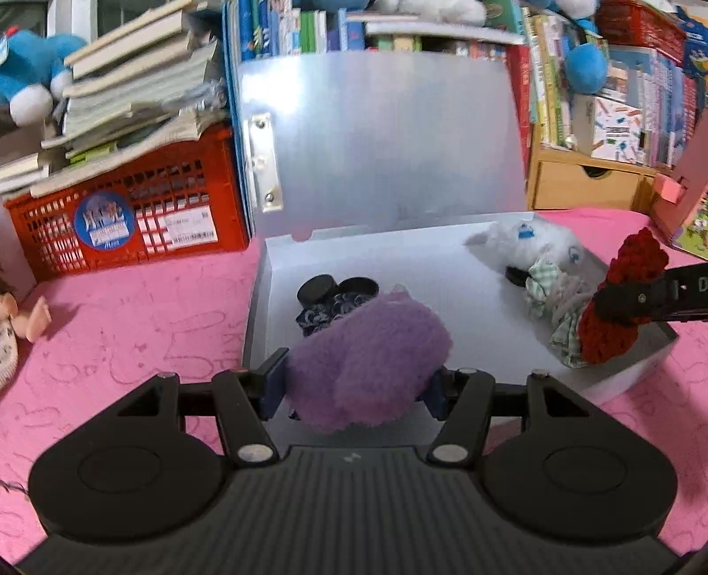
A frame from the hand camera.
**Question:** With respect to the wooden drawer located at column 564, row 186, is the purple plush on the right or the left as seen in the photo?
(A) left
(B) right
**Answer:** A

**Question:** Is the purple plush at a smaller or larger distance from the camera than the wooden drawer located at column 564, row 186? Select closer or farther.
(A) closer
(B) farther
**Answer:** A

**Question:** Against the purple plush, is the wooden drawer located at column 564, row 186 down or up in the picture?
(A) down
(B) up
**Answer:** B

